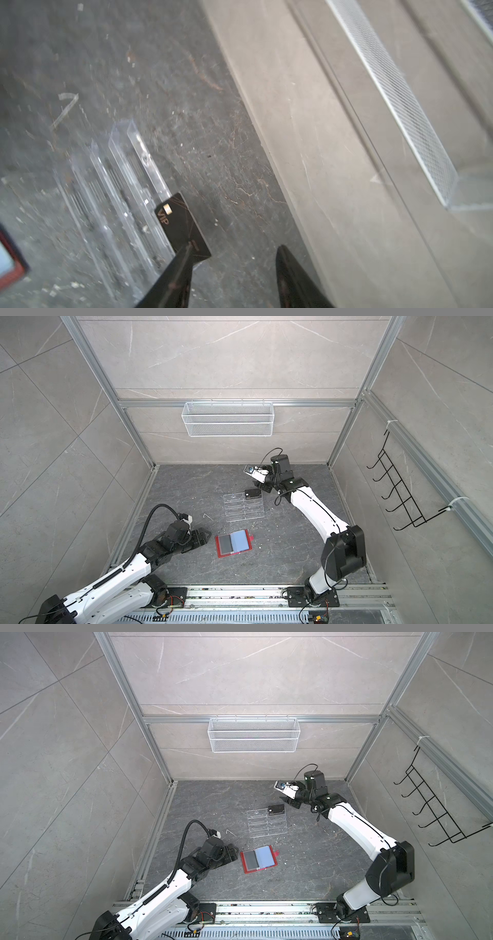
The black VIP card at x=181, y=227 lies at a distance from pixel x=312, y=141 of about 13.5 inches.
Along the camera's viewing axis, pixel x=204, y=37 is 20.6 inches out.
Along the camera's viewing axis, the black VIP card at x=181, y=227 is 8.7 inches out.
